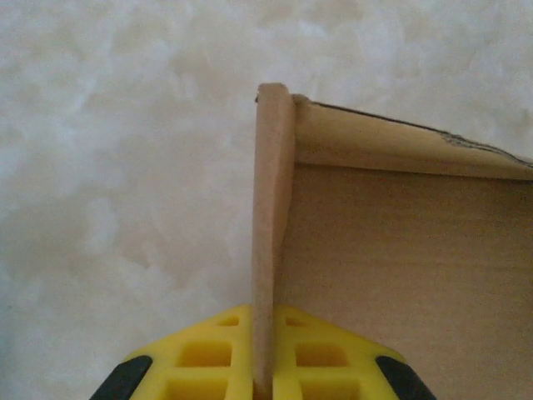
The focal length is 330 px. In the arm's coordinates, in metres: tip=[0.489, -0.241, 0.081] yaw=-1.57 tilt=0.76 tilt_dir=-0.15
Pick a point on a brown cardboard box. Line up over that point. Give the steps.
Brown cardboard box: pixel (372, 270)
Going straight down, the gripper lands at: (244, 315)
Error right in the image ≈ 0.041 m
Error up in the image ≈ 0.016 m
Image right, in the arm's axes = (cos(yaw), sin(yaw)) = (cos(-1.57), sin(-1.57)) = (0.001, -1.000)
Image up, in the arm's axes = (-sin(yaw), cos(yaw)) = (1.000, 0.001)
Move = error right × image right + error up × image up = 0.041 × (0.001, -1.000) + 0.016 × (1.000, 0.001) = (0.016, -0.041) m
Goal = tip + move = (0.489, -0.241) + (0.016, -0.041) = (0.505, -0.282) m
Distance to move = √(0.016² + (-0.041)²) = 0.044 m
Lined up already (within 0.02 m)? 0.044 ≥ 0.02, so no
